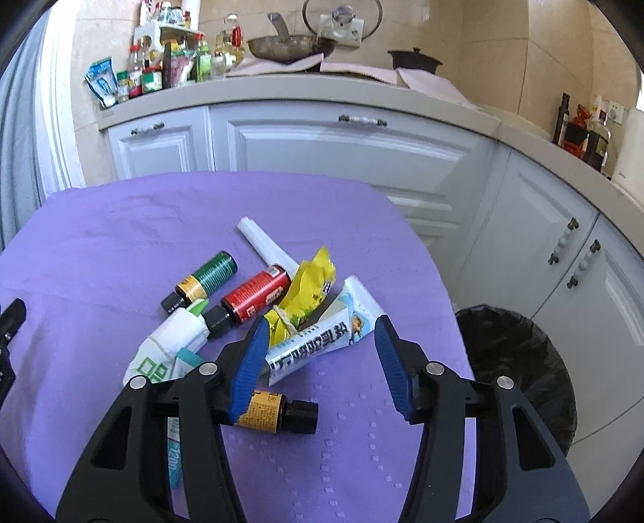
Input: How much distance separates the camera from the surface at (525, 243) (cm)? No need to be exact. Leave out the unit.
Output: 46
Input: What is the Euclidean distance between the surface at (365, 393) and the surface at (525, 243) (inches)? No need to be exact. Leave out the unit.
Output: 23
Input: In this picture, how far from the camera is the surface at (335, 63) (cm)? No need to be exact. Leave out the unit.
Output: 50
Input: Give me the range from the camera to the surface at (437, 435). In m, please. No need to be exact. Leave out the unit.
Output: 0.05
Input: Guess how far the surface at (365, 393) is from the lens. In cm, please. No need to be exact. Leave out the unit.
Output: 14
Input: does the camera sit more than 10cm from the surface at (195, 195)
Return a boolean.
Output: true
